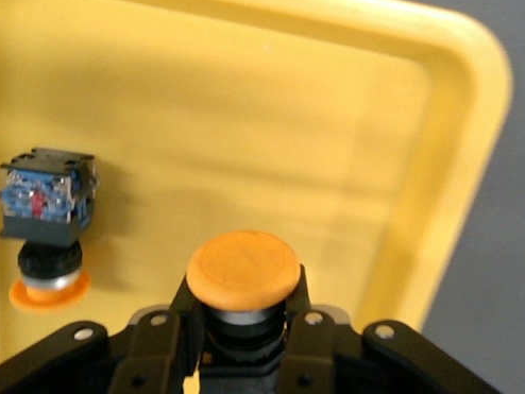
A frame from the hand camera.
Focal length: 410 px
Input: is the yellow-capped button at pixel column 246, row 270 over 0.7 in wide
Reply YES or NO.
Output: YES.
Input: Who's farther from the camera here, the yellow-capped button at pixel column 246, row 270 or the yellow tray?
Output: The yellow tray.
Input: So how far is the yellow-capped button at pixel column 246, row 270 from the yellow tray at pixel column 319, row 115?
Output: Around 3.9 in.
